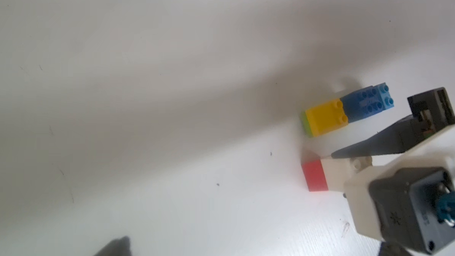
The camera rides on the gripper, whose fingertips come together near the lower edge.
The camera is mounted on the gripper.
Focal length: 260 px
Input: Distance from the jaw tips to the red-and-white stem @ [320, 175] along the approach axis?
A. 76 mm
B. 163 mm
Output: B.
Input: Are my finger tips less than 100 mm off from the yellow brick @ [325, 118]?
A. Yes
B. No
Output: B.
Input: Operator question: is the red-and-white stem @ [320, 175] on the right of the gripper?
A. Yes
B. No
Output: A.
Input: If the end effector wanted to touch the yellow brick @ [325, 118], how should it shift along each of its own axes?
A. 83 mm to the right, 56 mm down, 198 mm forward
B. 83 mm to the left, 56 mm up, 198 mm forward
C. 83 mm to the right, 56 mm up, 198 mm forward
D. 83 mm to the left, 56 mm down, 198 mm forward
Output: A.
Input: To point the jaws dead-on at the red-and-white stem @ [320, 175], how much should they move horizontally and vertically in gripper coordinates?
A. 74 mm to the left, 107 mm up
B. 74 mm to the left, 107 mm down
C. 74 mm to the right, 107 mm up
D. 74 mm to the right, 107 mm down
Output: D.
